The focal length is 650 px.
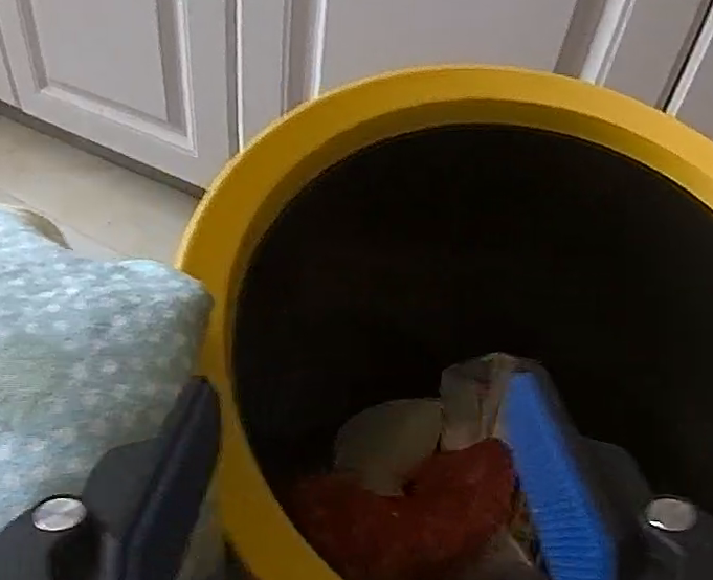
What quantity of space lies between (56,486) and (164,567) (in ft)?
0.15

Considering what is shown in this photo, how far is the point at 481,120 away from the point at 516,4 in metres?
0.22

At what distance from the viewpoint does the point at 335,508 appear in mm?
292

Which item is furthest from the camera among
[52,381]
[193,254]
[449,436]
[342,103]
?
[449,436]

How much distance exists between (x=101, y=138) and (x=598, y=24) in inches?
25.77

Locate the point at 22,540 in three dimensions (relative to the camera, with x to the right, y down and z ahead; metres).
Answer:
(-0.042, 0.032, 0.069)

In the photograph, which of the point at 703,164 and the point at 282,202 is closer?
the point at 282,202

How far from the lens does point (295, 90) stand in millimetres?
610

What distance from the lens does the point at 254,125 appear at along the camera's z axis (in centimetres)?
66.9

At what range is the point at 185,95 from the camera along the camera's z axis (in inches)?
26.87

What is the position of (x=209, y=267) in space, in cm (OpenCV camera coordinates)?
(-4.8, -0.7, 20.7)

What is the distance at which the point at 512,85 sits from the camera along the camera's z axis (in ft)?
0.94

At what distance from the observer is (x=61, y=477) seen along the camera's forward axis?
0.11 m

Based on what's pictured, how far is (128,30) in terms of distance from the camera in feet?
2.11

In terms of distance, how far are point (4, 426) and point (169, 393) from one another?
37 millimetres

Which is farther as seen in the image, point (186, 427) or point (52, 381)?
point (52, 381)

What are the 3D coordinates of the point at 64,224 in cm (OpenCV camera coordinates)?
(-42.2, -8.9, 86.1)

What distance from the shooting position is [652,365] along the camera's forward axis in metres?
0.33

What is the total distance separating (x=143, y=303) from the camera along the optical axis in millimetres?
150

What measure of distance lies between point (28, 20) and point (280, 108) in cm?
38.1

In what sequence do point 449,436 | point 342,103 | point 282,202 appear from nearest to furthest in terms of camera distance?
point 282,202 < point 342,103 < point 449,436
